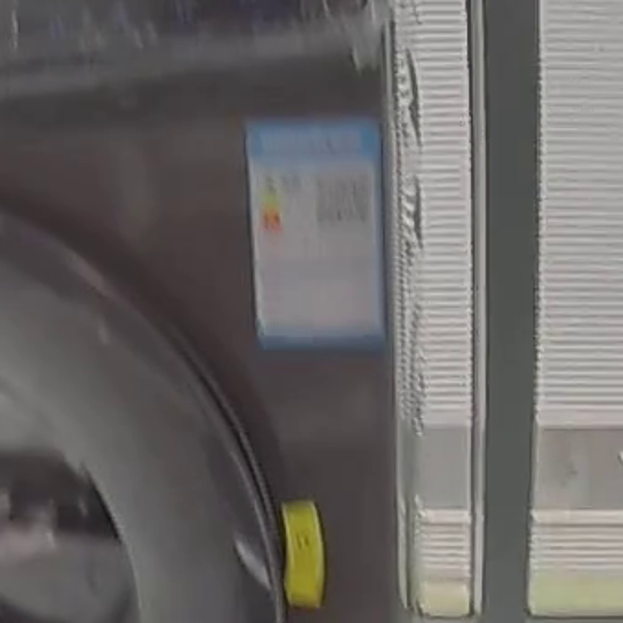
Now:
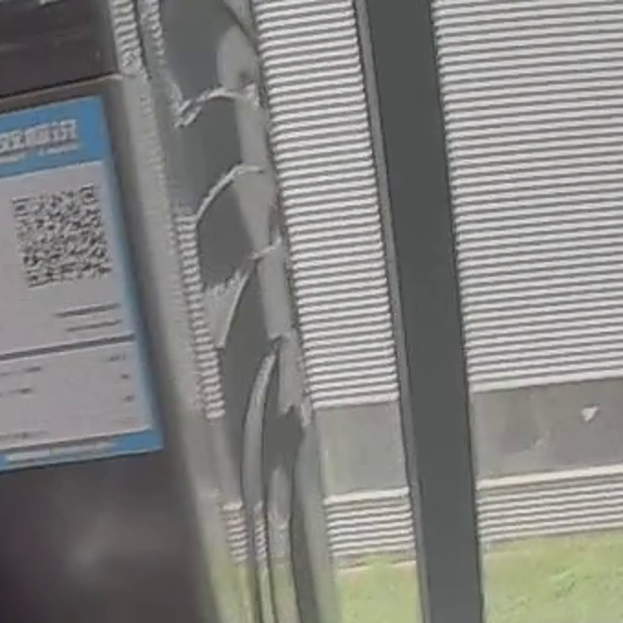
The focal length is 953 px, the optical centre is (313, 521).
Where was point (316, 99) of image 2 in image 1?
[432, 126]
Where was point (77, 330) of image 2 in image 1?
[344, 258]
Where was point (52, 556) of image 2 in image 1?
[294, 422]
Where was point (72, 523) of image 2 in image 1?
[318, 384]
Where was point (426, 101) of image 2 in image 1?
[526, 139]
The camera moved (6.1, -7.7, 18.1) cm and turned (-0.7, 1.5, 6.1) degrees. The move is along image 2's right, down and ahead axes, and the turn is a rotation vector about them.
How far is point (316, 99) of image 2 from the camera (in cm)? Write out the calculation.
Same point in image 1: (432, 126)
Lens distortion: too large to triangulate
Depth: about 94.6 cm
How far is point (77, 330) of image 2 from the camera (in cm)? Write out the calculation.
Same point in image 1: (344, 258)
Lens distortion: small
Without the rotation = (344, 258) rotated by (0.7, -1.5, -6.1) degrees = (290, 245)
Disparity in x = 290 - 77 = 213 px
Pixels from centre = 290 - 313 = -23 px
Depth = (focal length * move right - pixels from centre * move ahead) / disparity = (953 * 6.1 - (-23) * 18.1) / 213 = (5813.3 - (-416.3)) / 213 = 6229.6 / 213 = 29.2 cm
